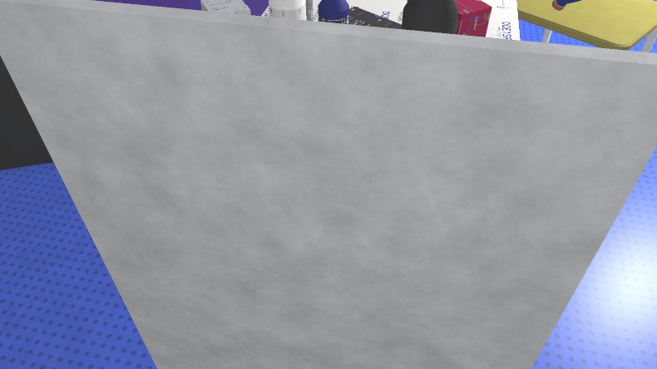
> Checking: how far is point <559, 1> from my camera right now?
118.2 centimetres
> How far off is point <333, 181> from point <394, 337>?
31.9 centimetres
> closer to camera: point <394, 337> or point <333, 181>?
point <333, 181>
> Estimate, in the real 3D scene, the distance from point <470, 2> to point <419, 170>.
47.2 centimetres
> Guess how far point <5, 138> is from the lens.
180.9 centimetres
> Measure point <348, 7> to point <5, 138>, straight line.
141.2 centimetres
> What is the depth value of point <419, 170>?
53.8 centimetres
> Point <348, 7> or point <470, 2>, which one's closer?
point <470, 2>
